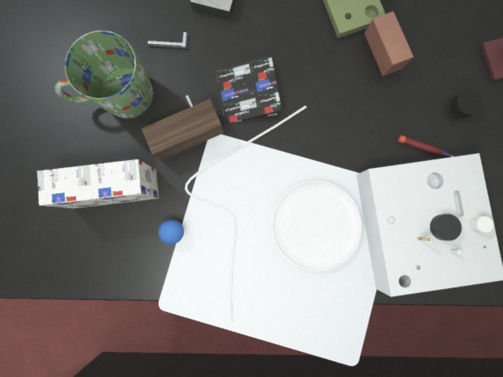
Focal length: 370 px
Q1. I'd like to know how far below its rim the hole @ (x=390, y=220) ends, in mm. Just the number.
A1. 4

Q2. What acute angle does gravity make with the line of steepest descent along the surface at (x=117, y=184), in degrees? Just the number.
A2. 90

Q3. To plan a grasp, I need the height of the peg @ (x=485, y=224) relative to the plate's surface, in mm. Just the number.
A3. 19

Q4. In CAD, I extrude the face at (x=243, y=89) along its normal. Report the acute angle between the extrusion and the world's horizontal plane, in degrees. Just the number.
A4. 76

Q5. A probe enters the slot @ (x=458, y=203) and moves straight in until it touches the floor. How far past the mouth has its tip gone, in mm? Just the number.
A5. 9

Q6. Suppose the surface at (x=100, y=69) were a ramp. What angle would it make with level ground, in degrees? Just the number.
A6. 86

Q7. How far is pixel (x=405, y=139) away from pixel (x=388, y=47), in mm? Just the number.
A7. 150

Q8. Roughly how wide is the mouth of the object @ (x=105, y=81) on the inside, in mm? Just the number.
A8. 97

